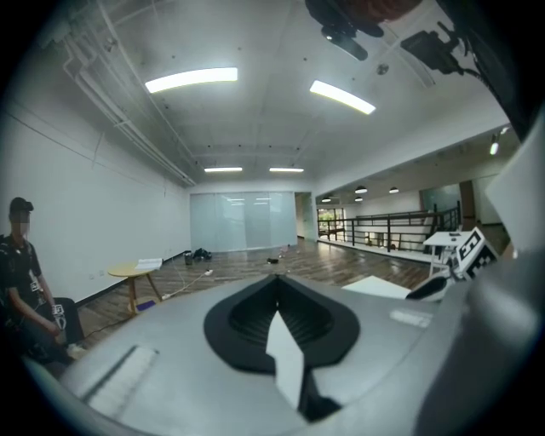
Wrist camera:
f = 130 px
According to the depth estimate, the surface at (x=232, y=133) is 309 cm from the camera.
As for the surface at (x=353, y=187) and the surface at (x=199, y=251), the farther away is the surface at (x=353, y=187).
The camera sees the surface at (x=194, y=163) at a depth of 381 cm.
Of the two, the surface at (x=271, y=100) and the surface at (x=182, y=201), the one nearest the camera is the surface at (x=271, y=100).
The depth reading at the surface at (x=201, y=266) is 283 cm.
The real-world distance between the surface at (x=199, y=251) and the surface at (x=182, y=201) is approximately 185 cm.
